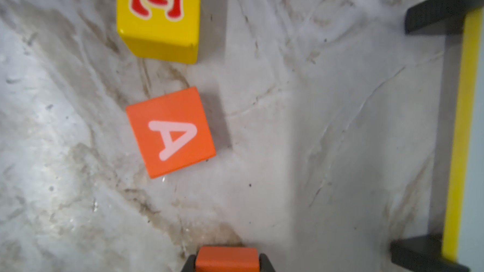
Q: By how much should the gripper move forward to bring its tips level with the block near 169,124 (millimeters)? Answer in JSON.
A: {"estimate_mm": 11}
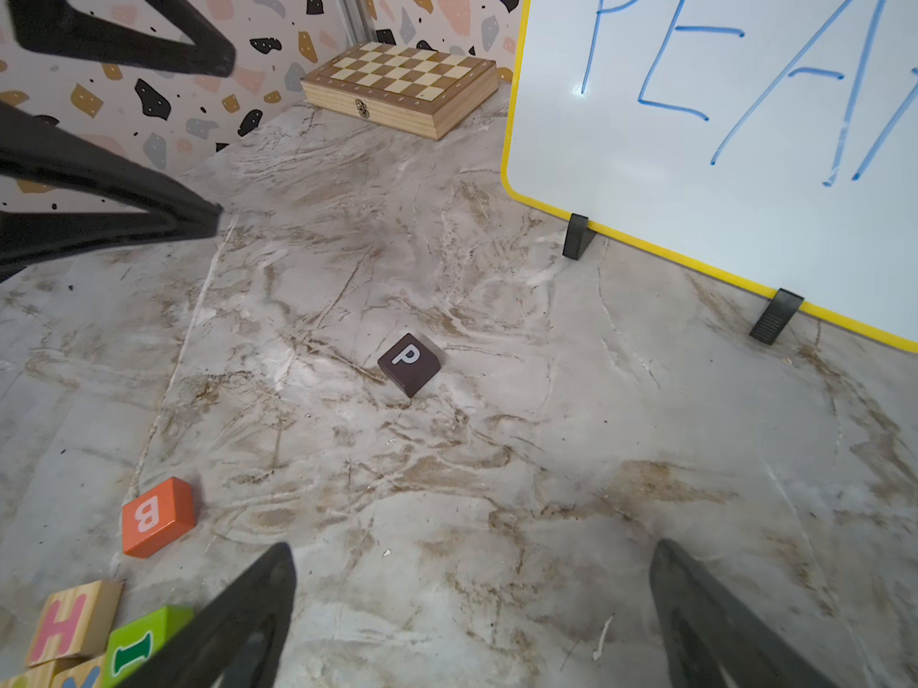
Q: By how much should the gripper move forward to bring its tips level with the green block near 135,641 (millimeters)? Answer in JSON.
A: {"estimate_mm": 40}
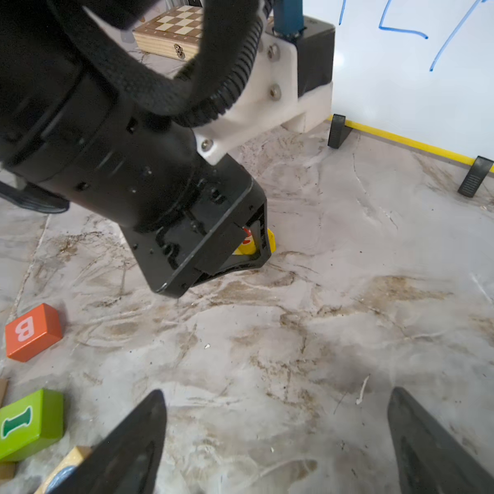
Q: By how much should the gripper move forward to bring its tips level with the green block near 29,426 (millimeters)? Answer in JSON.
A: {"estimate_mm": 42}
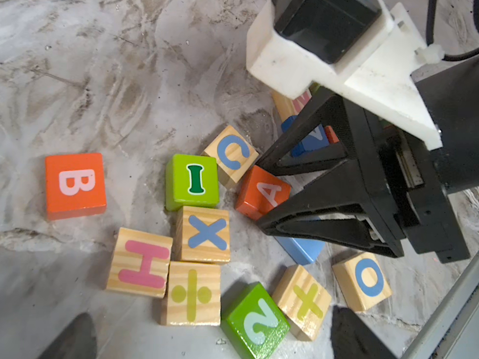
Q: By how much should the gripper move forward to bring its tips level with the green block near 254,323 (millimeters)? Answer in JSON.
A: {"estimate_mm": 57}
